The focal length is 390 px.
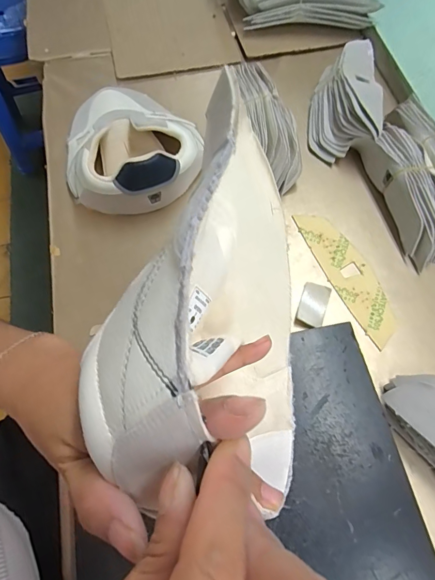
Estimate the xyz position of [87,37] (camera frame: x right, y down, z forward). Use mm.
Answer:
(-214, -417, 637)

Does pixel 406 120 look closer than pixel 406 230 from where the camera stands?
No

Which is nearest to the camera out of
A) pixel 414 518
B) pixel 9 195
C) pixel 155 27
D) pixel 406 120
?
pixel 414 518

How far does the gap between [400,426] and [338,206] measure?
0.895ft

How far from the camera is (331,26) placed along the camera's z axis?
0.623 metres

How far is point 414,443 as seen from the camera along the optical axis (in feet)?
1.237

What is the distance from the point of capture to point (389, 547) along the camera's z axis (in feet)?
1.093

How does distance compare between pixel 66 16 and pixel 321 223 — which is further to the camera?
pixel 66 16

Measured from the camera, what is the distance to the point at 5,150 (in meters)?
1.473

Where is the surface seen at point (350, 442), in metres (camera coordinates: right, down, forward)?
(0.126, 0.145, 0.367)

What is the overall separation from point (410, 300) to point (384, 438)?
17.0 cm

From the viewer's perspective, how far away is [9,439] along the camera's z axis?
1.385ft

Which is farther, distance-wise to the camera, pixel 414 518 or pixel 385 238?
pixel 385 238

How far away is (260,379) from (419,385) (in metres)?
0.181

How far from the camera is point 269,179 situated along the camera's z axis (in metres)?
0.284

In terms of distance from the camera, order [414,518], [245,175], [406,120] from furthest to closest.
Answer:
[406,120]
[414,518]
[245,175]

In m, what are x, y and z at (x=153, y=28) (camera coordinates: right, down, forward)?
(-0.105, -0.428, 0.631)

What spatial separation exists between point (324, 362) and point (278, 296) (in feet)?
0.471

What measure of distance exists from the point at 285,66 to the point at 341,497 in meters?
0.607

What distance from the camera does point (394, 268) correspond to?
471 millimetres

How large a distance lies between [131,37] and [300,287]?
0.502 metres

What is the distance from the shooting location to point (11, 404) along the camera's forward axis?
20.8cm

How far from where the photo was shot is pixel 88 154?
0.454 meters
